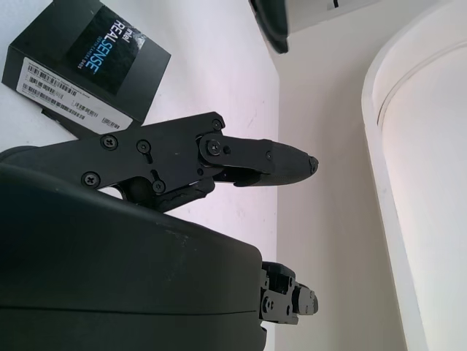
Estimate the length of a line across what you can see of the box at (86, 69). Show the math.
Real size ≈ 10.3 cm
Opposite edges: (51, 117), (124, 20)
Size in the image = √((124 - 51)² + (117 - 20)²) = 121 px
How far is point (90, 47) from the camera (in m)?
0.220
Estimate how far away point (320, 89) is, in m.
0.877
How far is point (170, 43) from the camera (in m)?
0.422
